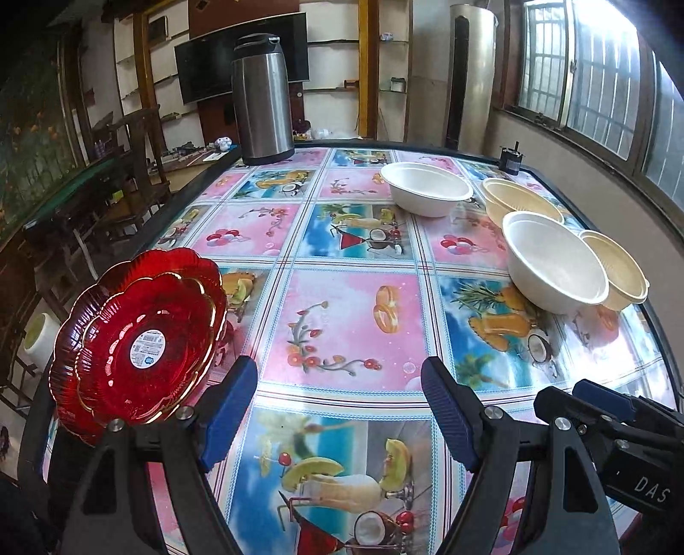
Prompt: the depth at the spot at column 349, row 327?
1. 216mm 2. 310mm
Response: 1. 216mm

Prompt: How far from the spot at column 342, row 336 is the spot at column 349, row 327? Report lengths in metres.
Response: 0.010m

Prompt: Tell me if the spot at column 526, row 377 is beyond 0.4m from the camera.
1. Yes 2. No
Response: 2. No

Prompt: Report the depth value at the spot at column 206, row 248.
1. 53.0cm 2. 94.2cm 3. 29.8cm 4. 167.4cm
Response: 3. 29.8cm

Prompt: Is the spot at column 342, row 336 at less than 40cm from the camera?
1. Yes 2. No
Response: 1. Yes

